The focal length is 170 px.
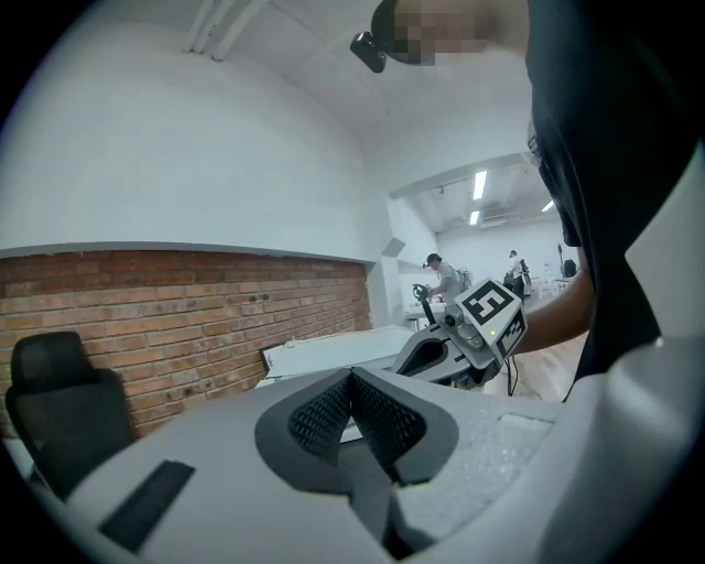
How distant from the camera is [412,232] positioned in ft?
9.94

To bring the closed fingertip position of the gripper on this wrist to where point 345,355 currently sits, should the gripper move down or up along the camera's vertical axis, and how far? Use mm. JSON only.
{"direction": "down", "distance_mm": 144}

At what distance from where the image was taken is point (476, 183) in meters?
2.46

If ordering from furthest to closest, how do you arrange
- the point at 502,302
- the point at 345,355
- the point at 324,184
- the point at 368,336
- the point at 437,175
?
the point at 437,175, the point at 324,184, the point at 368,336, the point at 345,355, the point at 502,302

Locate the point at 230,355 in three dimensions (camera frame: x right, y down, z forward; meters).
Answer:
(-0.552, 0.330, 0.625)

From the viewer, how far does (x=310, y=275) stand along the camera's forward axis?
108.2cm

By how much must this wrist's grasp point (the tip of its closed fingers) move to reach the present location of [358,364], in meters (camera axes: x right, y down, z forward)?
(0.008, 0.141, 0.265)

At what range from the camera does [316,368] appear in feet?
1.20

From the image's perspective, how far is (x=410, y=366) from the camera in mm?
201

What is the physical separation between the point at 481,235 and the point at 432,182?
14.649ft

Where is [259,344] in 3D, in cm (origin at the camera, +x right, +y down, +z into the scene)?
(-46.5, 30.9, 74.7)

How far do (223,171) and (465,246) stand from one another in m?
5.94

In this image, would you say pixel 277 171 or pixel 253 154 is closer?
pixel 253 154

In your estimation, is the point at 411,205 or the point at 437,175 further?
the point at 411,205

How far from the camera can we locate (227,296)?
0.66 m

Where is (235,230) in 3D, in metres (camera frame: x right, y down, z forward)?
(-0.488, -0.219, 0.595)

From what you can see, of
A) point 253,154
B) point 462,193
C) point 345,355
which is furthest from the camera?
point 462,193

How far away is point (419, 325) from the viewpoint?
7.129 feet

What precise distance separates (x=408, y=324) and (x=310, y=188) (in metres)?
1.80

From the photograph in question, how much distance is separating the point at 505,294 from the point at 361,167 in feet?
6.69

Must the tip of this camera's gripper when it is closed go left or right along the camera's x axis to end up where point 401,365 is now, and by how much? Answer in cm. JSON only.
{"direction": "right", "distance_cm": 5.6}

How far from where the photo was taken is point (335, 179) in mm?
1241

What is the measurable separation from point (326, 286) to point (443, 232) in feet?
17.27

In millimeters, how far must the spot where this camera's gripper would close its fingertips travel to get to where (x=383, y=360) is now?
316

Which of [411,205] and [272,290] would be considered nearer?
[272,290]

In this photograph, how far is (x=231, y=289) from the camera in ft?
2.23

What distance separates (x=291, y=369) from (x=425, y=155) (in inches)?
77.78
